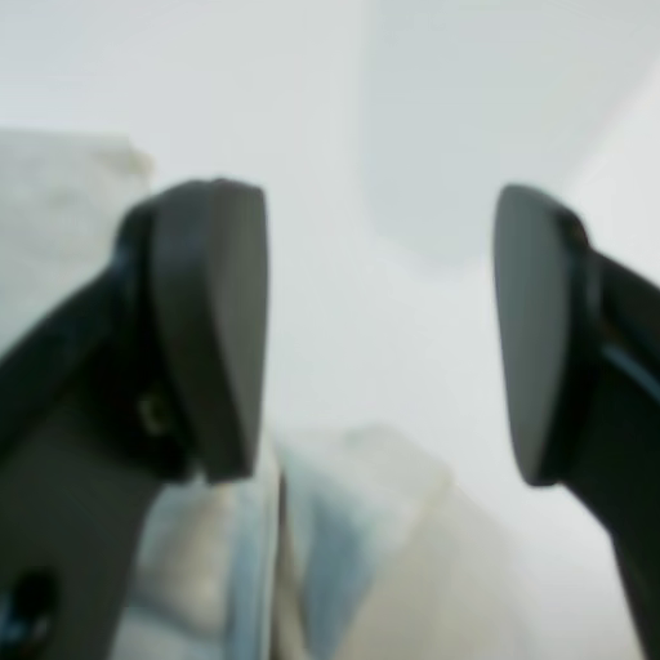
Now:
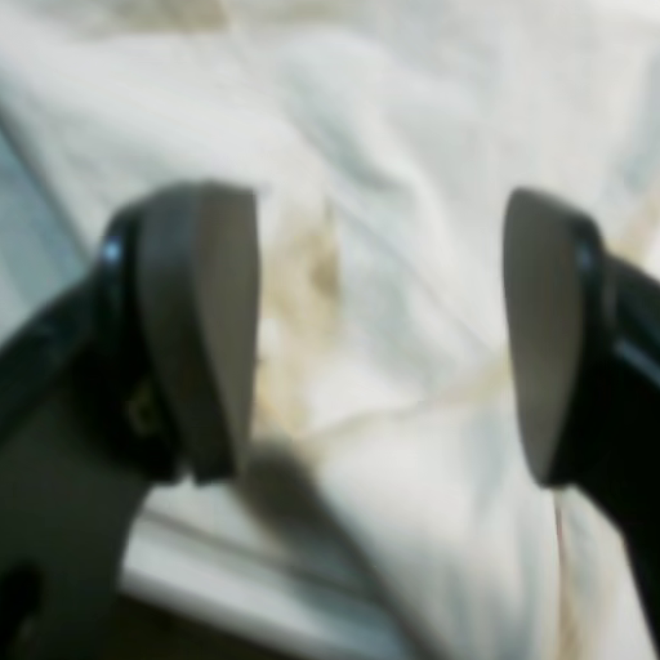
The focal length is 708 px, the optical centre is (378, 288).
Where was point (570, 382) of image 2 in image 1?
on the gripper
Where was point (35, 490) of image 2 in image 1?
on the gripper
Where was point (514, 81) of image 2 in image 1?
hidden
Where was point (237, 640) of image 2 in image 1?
out of view
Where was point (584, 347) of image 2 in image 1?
on the gripper
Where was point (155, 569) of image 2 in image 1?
out of view
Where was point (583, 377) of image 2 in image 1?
on the gripper
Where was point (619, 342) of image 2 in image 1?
on the gripper
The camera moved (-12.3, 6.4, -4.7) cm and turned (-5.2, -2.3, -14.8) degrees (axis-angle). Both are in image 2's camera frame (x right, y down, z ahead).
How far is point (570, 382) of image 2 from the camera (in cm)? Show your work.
In image 1: it moves with the camera, so can't triangulate
Depth by eye ≈ 8.8 cm
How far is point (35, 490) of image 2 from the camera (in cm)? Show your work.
In image 1: it moves with the camera, so can't triangulate
Depth by eye ≈ 7.3 cm
